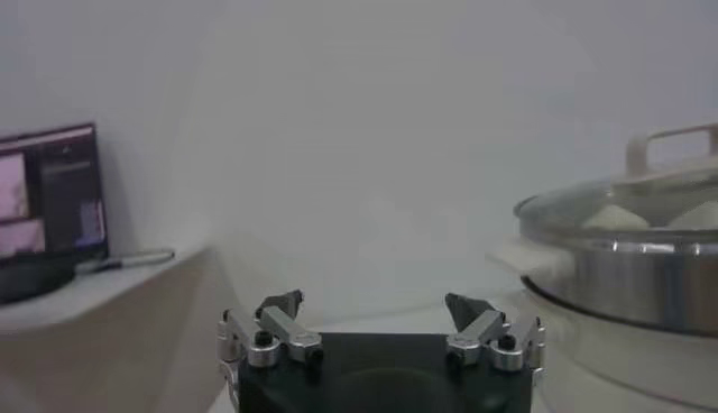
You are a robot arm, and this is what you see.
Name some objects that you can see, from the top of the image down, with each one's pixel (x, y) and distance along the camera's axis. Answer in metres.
1. black laptop: [53, 214]; 0.702 m
2. silver steamer pot: [640, 247]; 0.251 m

